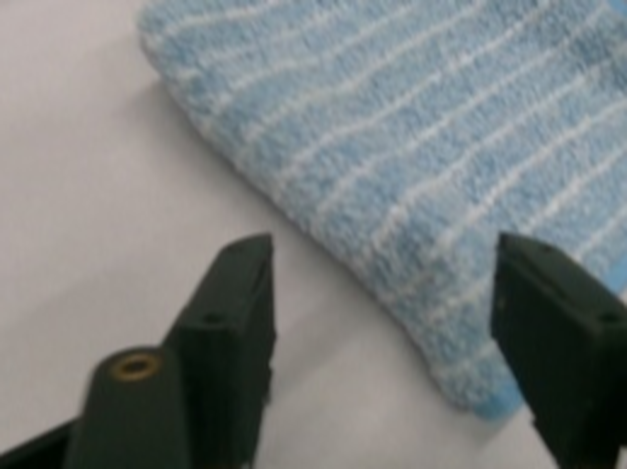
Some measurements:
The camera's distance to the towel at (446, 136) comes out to 172 mm.
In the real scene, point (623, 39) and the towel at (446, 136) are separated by 87 mm, point to point.
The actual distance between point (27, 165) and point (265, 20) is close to 86 mm.
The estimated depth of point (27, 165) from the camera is 156 mm.
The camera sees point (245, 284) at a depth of 79 mm.
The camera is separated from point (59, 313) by 138 mm.
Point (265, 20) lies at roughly 174 mm from the camera.
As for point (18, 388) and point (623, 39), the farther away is point (623, 39).
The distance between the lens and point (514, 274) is 92 mm.
